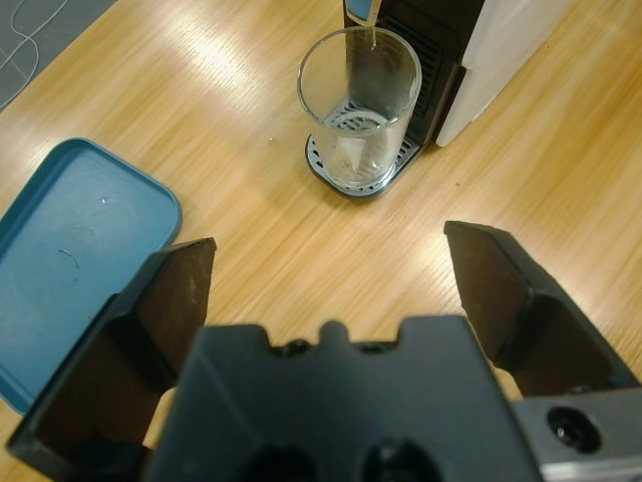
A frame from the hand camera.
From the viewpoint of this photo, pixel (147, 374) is 80 mm away.
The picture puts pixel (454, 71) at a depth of 178 mm.
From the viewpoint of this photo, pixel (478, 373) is 48 mm away.
